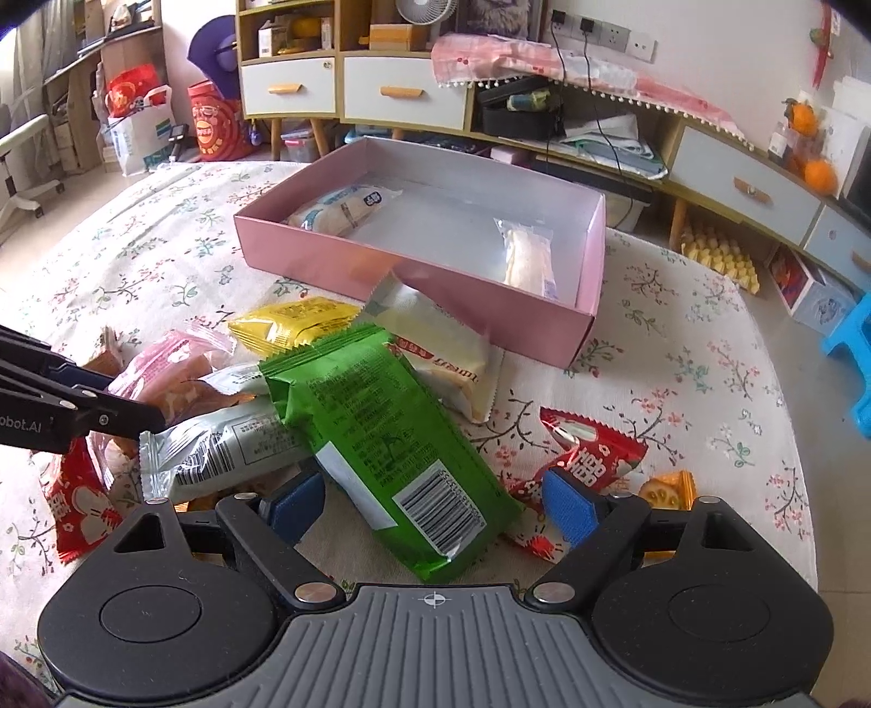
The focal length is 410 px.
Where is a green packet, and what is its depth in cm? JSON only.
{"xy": [381, 436], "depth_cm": 13.6}
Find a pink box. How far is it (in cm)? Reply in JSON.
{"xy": [436, 283], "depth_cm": 22.9}
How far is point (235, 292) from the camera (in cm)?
26.0
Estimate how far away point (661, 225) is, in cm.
103.4
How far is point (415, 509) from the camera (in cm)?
13.3
